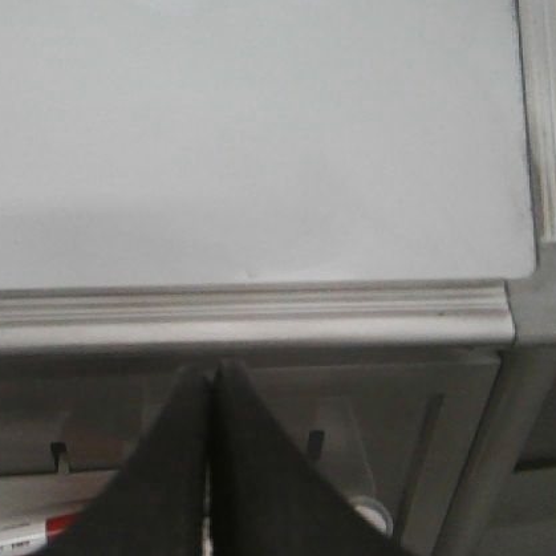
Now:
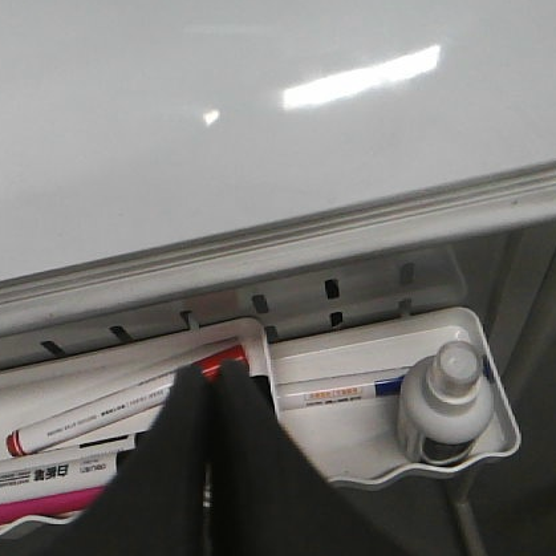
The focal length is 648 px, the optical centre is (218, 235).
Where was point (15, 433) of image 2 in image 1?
out of view
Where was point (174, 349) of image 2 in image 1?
[32, 500]
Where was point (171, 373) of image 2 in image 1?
[18, 526]
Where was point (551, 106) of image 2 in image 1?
[481, 222]
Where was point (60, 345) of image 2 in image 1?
out of view
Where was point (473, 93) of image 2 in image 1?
[407, 194]
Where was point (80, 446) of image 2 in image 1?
out of view
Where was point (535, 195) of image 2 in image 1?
[462, 308]
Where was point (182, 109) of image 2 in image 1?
[116, 146]
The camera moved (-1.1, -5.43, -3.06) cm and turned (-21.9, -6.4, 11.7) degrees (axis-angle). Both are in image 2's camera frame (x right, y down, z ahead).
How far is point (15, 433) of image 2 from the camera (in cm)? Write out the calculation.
Match in image 1: out of view, so can't triangulate
Depth by eye ~ 36.3 cm
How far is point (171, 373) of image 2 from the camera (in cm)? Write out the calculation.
Match in image 1: (18, 526)
Lens distortion: small
Without the rotation = (18, 526) rotated by (21.9, 6.4, -11.7) degrees = (142, 282)
Parallax in y = 282 - 373 = -91 px
Pixels from centre = 282 - 235 = 47 px
Depth = (focal length * move down - pixels from centre * move ahead) / parallax = (648 * (-5.43) - 47 * (-3.06)) / (-91) = (-3518.64 - (-143.82)) / (-91) = -3374.82 / (-91) = 37.1 cm
